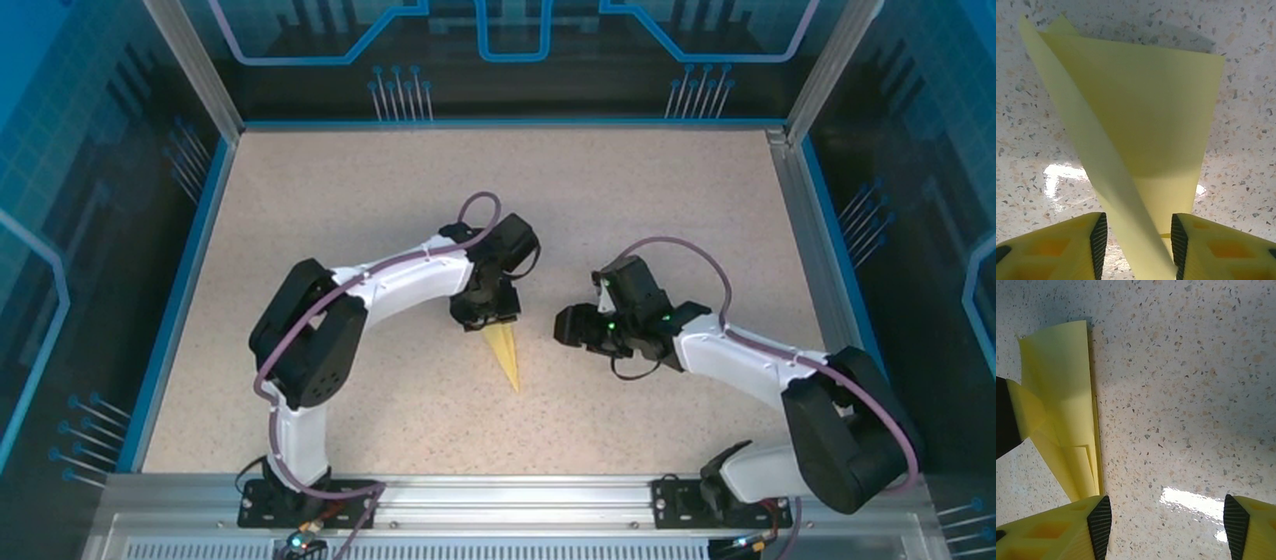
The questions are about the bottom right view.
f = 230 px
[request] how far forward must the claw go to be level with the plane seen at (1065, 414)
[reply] It's 11.1 cm.
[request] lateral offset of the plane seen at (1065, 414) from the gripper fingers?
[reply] I'd say 8.8 cm to the left.
